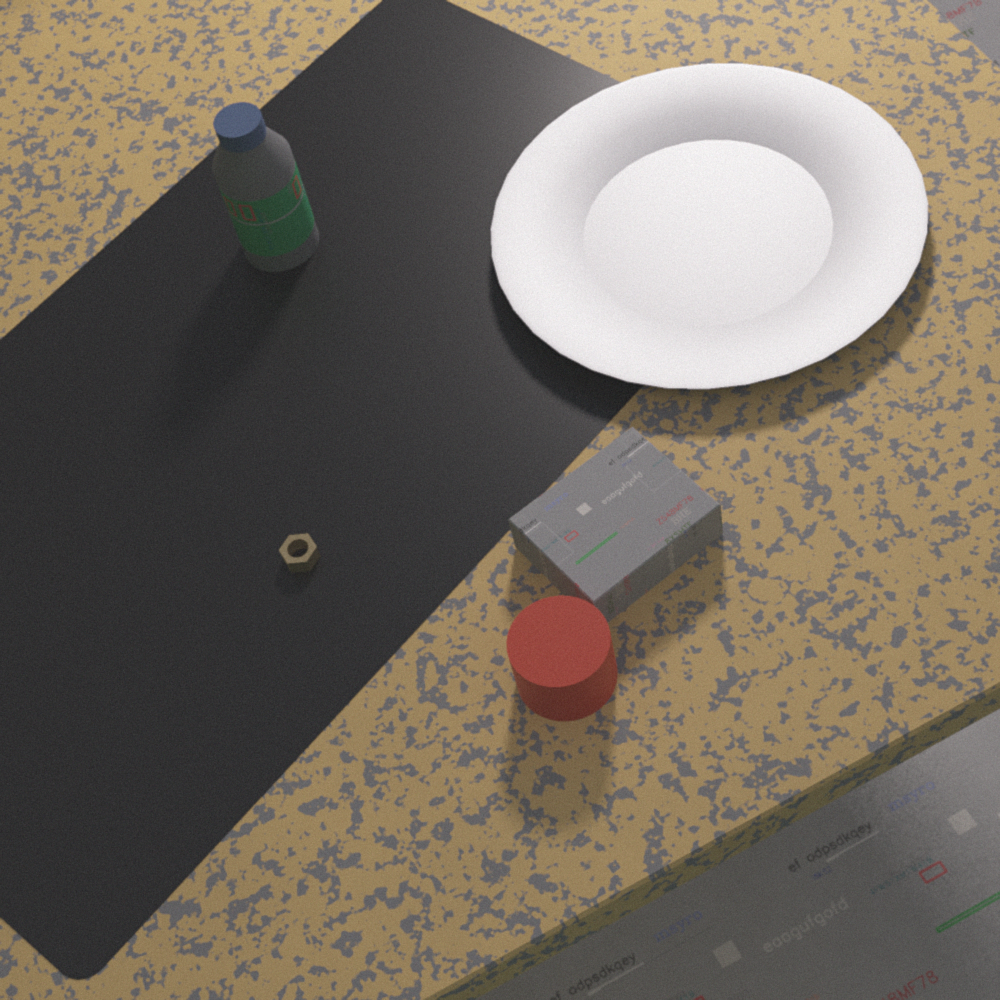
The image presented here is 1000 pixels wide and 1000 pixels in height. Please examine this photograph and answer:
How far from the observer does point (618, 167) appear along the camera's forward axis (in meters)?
1.207

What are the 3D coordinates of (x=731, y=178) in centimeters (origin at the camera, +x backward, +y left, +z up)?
(-118.9, -14.7, 20.5)

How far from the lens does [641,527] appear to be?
1.020 m

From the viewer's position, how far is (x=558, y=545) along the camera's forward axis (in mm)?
1021

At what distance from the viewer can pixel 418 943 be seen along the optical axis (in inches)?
36.82

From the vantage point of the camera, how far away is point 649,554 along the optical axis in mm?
1009

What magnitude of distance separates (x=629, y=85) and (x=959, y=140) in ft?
0.710

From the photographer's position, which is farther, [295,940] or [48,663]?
[48,663]

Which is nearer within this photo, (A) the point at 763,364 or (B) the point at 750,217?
(A) the point at 763,364

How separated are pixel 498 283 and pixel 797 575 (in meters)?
0.285

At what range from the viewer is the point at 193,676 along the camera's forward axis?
1.043 meters

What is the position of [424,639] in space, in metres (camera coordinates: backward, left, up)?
(-1.035, 0.042, -0.077)

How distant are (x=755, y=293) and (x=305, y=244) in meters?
0.291

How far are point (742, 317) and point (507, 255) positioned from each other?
153 millimetres

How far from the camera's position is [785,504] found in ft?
3.443

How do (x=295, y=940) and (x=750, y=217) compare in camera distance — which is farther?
(x=750, y=217)

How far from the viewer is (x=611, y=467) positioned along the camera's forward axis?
1045 mm

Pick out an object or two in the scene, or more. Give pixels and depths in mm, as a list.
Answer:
- cylinder (562, 658): 971 mm
- bottle (262, 190): 1147 mm
